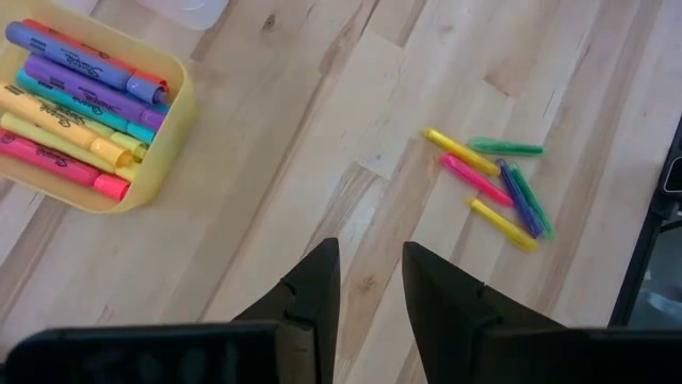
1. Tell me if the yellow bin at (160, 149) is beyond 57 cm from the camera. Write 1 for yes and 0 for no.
0
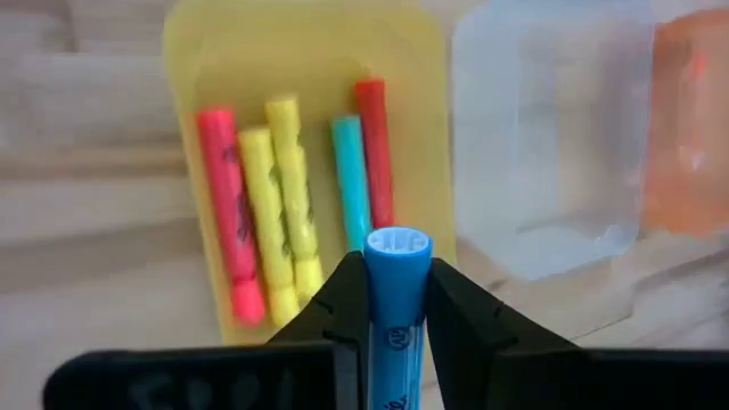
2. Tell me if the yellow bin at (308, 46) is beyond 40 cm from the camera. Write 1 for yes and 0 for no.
0
